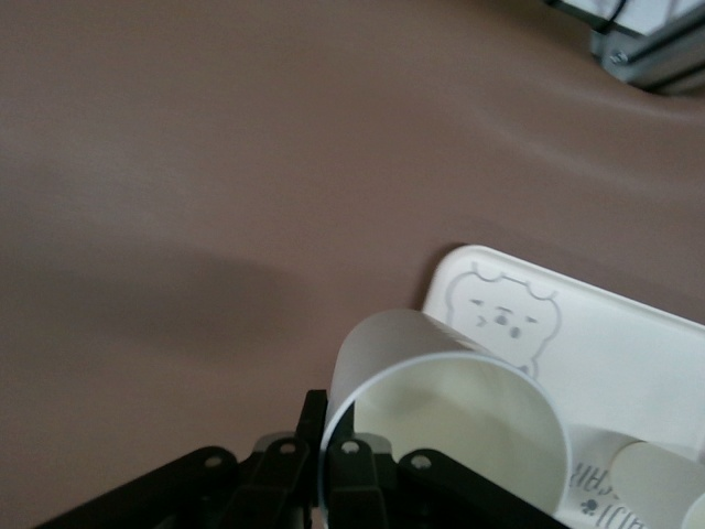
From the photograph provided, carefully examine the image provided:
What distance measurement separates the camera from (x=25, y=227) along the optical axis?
0.303 m

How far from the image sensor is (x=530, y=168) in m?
0.348

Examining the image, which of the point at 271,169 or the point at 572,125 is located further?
the point at 572,125

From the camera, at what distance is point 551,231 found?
0.354 m

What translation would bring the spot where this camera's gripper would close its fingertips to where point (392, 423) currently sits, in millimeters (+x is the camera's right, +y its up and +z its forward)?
(30, -21, 66)

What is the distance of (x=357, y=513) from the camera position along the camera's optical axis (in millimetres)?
86

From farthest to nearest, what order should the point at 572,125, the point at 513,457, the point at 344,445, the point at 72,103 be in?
the point at 572,125 → the point at 72,103 → the point at 513,457 → the point at 344,445

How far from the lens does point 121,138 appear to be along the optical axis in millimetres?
307

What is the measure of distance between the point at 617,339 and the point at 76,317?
17.12 inches

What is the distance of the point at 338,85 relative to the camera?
0.325 metres

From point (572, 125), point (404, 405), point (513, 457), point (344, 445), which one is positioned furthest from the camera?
point (572, 125)

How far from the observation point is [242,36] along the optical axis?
1.030 ft

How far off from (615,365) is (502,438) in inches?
9.81

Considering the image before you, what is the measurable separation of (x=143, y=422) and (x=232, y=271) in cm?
13.3

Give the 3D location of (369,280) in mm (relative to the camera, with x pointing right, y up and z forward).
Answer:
(11, -9, 337)

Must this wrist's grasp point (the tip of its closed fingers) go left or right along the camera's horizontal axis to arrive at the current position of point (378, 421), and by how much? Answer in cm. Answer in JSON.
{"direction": "right", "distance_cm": 2.3}

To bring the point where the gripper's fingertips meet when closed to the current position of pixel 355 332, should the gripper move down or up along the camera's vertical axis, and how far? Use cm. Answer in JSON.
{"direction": "up", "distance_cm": 3.2}

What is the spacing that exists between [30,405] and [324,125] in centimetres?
30.1

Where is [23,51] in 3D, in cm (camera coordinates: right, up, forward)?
(-23.2, 15.2, 29.6)

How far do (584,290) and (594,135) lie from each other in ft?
0.427

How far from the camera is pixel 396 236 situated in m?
0.338

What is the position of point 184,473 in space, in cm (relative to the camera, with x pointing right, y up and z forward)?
(-4.3, -5.1, 10.5)

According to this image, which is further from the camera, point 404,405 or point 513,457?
point 404,405

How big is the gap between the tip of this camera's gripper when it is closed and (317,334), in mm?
172

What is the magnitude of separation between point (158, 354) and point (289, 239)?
0.131m

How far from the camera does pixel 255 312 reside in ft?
1.074
